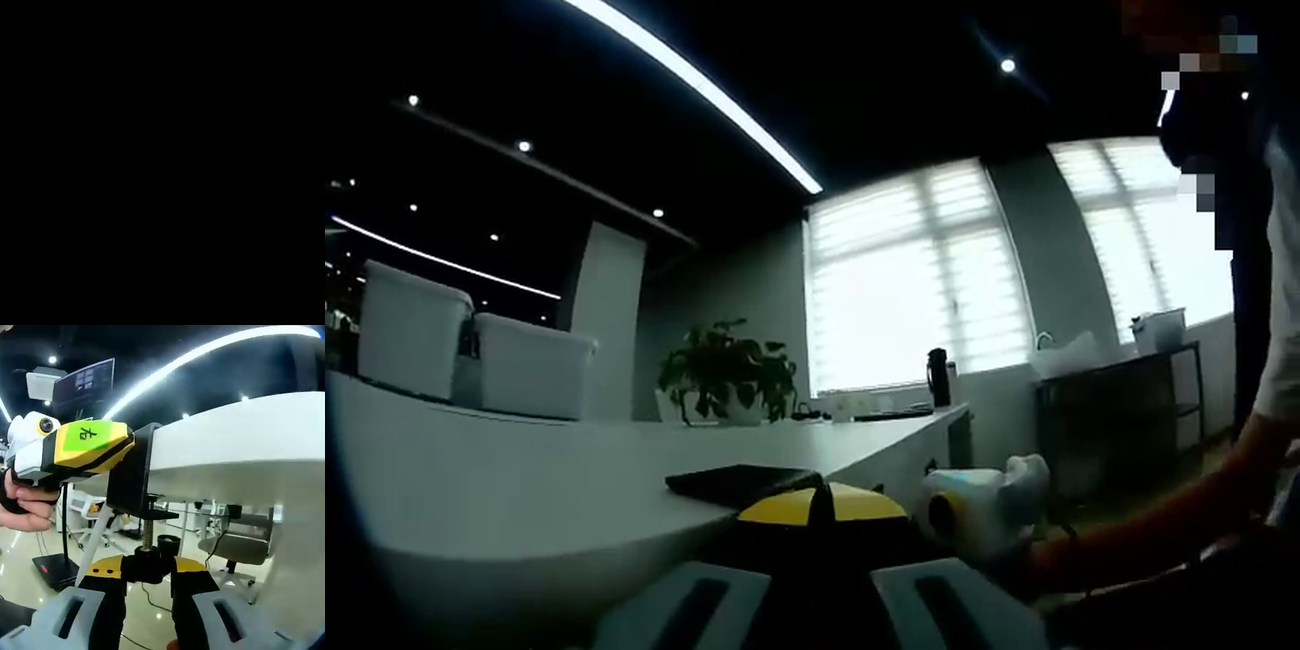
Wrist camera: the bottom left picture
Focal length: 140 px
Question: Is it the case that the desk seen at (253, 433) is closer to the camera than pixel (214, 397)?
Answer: yes

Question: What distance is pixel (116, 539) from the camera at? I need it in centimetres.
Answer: 192.3 centimetres

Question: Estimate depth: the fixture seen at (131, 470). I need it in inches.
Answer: 3.3 inches

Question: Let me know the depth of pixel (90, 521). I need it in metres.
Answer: 1.698 metres

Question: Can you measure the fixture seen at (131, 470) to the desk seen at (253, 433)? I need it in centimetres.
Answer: 6.6 centimetres

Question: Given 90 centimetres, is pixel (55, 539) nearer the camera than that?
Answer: no

